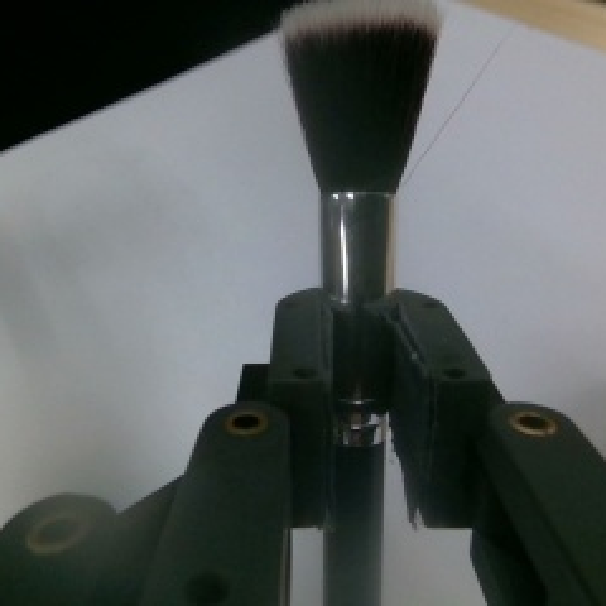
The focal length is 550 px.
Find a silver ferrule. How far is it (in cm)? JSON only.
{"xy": [357, 210], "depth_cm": 8.4}
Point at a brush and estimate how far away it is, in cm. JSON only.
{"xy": [357, 44], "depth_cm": 7.6}
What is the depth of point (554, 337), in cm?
23.3
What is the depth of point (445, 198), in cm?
30.7
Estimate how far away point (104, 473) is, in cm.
23.5
